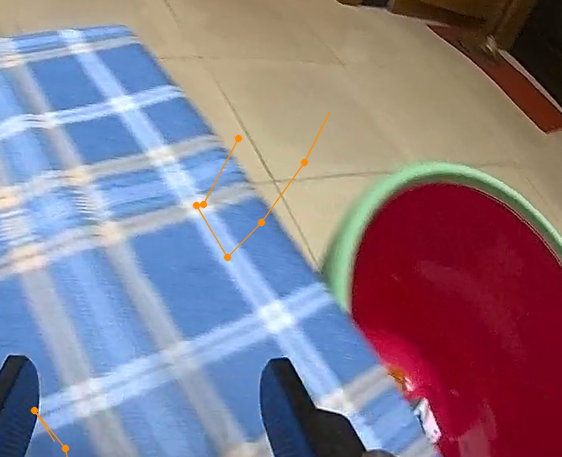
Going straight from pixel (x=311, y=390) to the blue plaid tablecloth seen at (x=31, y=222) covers 0.141 m.
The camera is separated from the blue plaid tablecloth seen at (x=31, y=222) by 0.200 m.
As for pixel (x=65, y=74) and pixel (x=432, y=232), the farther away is pixel (x=432, y=232).
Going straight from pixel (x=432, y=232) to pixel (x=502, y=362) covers 0.148 m.
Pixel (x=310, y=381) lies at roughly 0.198 m from the camera.
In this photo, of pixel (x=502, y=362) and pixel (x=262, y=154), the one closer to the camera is pixel (x=502, y=362).
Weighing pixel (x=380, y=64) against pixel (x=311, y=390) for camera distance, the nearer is pixel (x=311, y=390).
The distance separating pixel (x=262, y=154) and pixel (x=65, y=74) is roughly 0.905 m.
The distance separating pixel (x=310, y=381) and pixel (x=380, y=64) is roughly 1.690 m.
